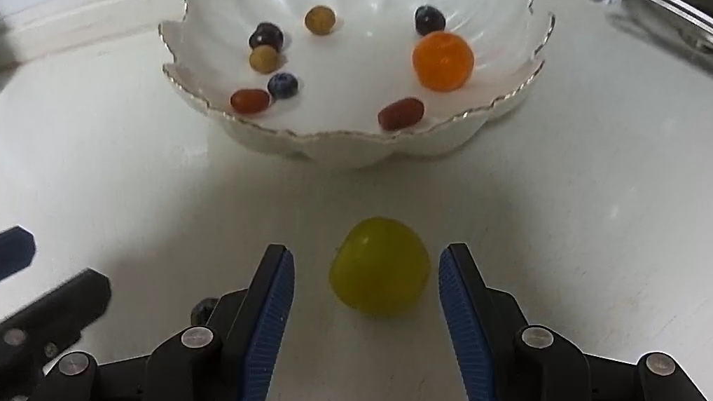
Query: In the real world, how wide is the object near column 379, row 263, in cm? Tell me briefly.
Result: Around 4.5cm across.
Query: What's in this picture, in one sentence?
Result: A black gripper with blue finger pads is open around a yellow-green fruit-like item on a white surface, with a scalloped white bowl of small fruit-like pieces behind it.
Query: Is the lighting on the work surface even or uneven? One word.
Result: Uneven
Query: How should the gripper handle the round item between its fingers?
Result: Close slowly with light force so it doesn't get squashed or roll away.
